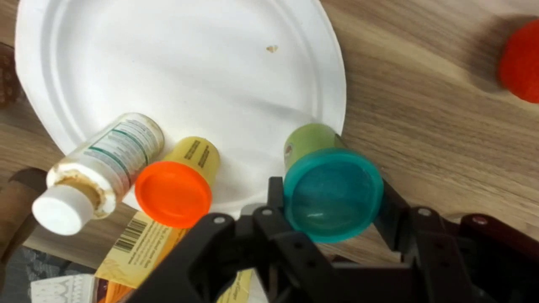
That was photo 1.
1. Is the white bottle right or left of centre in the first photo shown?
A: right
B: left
B
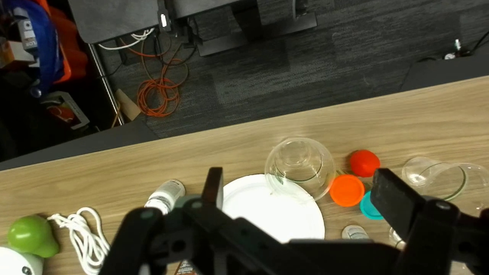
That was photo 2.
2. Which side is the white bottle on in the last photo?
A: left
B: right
B
